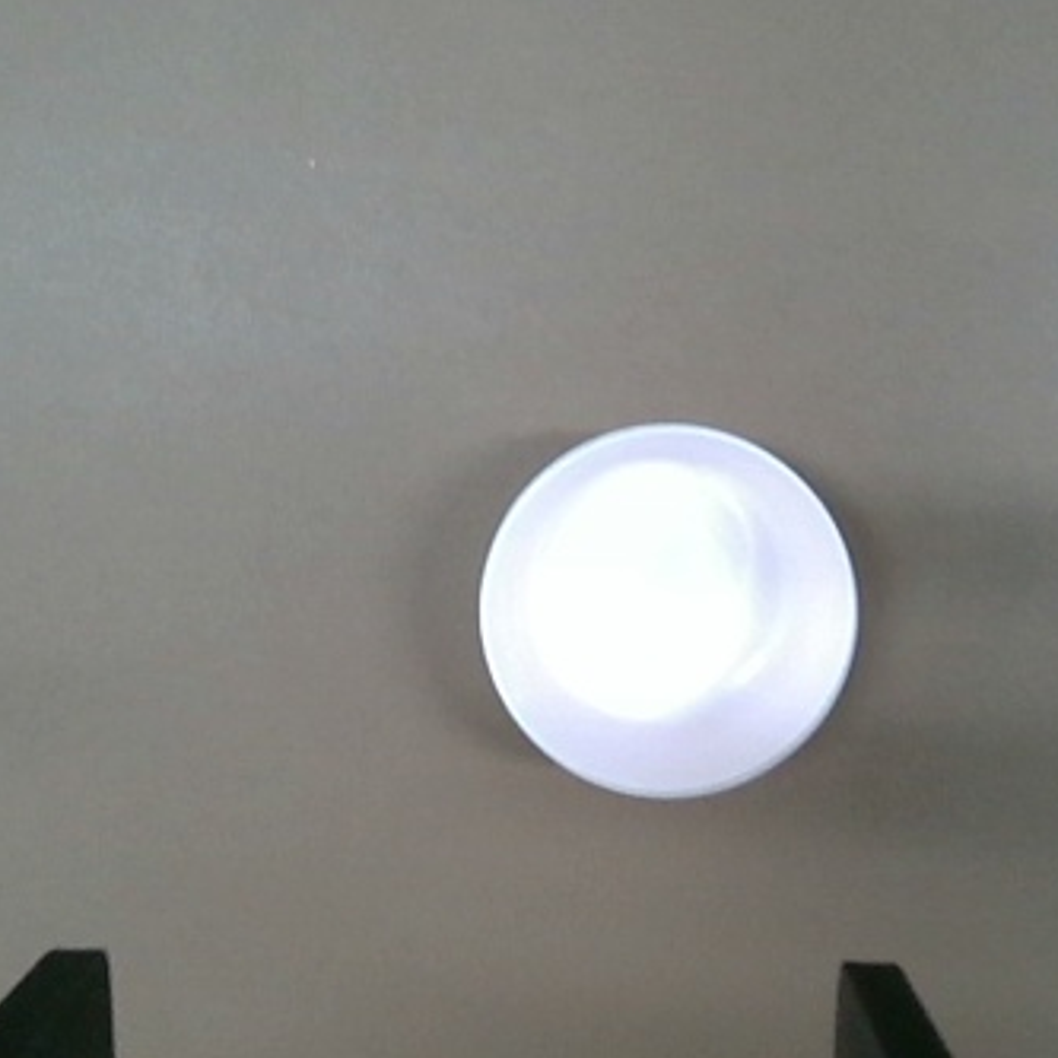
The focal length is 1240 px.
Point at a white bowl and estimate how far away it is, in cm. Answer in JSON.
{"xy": [665, 586], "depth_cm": 42.8}
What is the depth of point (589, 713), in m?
0.424
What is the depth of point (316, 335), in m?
0.426
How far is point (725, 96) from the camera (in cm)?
41.2
